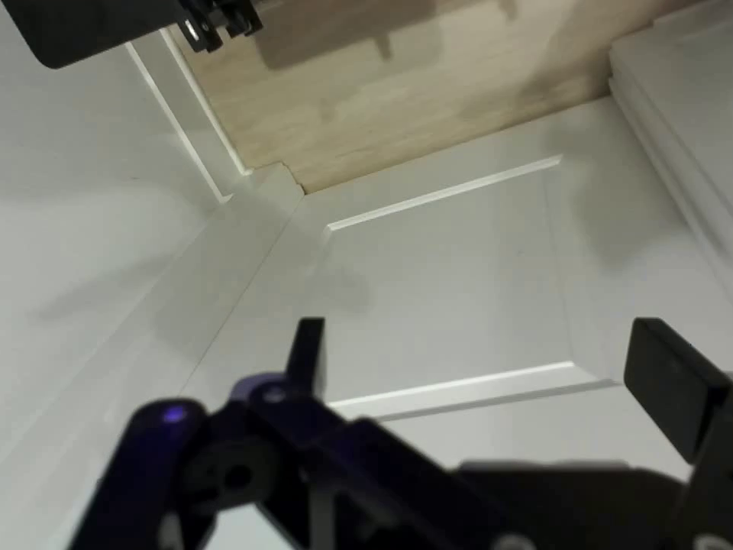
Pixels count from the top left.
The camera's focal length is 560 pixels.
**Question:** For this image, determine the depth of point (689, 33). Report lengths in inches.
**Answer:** 39 in

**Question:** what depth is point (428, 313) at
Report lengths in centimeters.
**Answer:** 81 cm

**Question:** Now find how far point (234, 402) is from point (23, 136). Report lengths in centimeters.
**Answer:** 99 cm

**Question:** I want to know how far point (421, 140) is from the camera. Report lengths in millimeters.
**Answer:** 1369 mm

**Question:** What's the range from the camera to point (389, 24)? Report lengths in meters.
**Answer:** 1.23 m

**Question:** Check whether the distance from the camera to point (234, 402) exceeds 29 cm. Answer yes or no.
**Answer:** no

